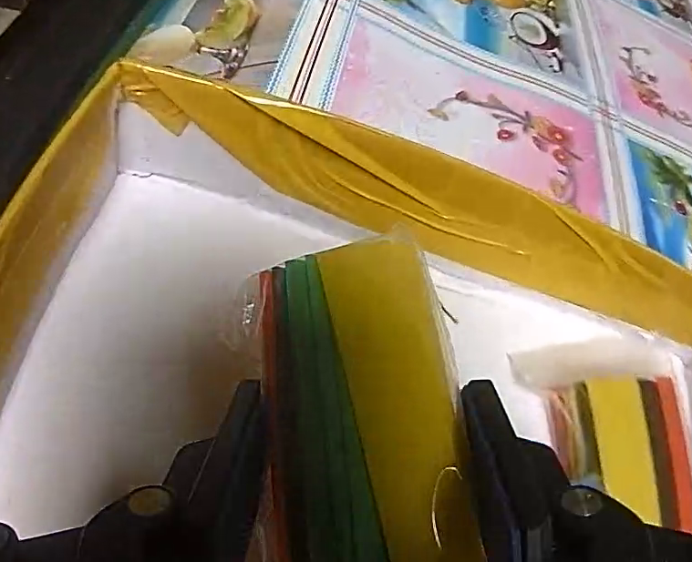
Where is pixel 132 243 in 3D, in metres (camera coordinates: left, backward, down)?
(0.061, -0.153, -0.010)

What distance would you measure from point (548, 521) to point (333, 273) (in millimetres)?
72

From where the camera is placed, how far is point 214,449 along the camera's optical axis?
0.302ft

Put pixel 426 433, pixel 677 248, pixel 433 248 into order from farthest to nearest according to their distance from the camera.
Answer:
pixel 677 248 > pixel 433 248 > pixel 426 433

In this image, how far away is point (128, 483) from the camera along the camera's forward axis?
0.411 ft

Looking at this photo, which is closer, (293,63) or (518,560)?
(518,560)

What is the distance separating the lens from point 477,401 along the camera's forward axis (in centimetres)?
10.5

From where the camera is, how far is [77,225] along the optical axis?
0.142 metres

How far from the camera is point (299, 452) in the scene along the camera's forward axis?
0.106m

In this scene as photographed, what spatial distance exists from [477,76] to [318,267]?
6.34 inches

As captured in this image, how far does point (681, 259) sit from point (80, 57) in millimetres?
271

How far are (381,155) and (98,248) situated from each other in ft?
0.274

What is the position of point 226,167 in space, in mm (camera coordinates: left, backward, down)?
(34, -154, -32)

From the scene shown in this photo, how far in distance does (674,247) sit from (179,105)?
0.708ft

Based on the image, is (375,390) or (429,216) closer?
(375,390)

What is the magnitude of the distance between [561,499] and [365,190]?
10.1 centimetres

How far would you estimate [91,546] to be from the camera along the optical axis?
6.7 cm

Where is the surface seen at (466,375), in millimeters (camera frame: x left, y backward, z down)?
(-36, -163, 28)

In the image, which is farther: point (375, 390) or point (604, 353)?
point (604, 353)

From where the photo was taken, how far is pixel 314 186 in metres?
0.155

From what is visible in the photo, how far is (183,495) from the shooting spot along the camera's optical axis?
0.081 m

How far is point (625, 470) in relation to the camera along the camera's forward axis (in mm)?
144

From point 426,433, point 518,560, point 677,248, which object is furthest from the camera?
point 677,248
